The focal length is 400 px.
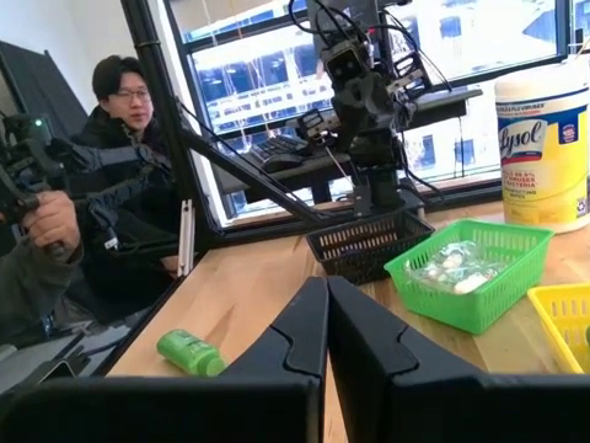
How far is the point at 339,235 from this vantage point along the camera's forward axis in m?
0.624

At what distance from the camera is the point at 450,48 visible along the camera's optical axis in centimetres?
335.6

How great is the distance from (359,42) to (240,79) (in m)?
3.266

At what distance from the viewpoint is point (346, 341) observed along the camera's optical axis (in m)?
0.080

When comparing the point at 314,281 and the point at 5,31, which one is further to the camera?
the point at 5,31

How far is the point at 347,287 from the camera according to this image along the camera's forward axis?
0.314 feet

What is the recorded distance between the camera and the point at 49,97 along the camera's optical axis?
9.098 feet

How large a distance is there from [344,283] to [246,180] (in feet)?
2.296

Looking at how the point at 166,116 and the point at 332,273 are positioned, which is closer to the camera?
the point at 332,273

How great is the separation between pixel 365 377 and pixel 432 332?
373 millimetres

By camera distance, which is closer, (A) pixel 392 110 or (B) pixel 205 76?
(A) pixel 392 110

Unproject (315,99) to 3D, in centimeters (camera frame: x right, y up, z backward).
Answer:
(17.8, 107.3, -350.9)

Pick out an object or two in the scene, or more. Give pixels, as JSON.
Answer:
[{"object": "seated person", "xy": [125, 111]}]

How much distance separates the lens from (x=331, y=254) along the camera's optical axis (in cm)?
61.9

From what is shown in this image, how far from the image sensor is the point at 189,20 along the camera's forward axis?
3552 millimetres

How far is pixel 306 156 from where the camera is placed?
1181mm

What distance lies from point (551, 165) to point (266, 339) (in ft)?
1.863

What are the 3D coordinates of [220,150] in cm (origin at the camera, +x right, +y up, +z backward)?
(-14.5, 13.8, -78.1)
